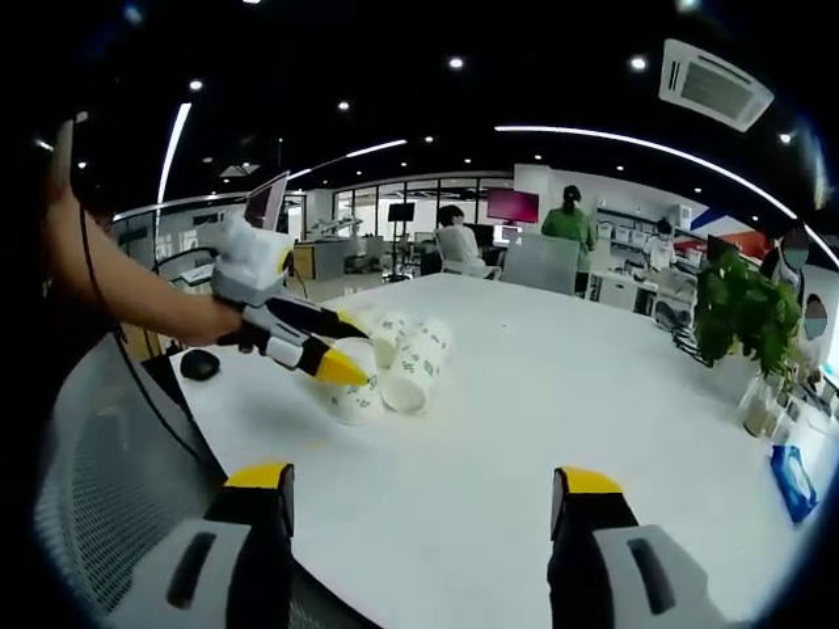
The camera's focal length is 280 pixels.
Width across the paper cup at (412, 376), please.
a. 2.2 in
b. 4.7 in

a

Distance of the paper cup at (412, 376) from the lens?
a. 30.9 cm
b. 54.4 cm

a

